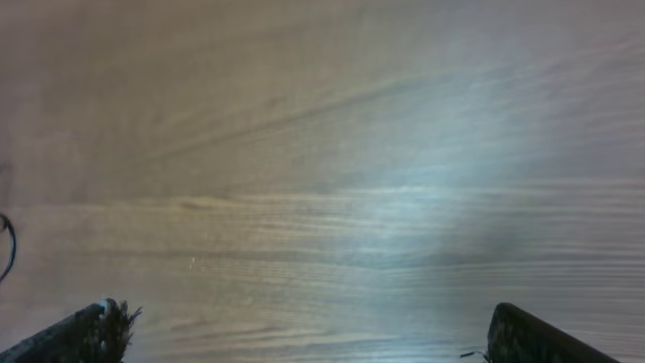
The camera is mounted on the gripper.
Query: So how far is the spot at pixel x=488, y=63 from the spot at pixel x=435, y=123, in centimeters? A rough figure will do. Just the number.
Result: 8
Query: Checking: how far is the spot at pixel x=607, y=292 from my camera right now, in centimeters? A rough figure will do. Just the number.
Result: 35
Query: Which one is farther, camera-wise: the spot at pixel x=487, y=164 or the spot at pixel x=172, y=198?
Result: spot at pixel x=172, y=198
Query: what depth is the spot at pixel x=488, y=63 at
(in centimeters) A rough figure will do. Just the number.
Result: 39
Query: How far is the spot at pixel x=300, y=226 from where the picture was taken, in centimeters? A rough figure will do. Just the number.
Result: 45
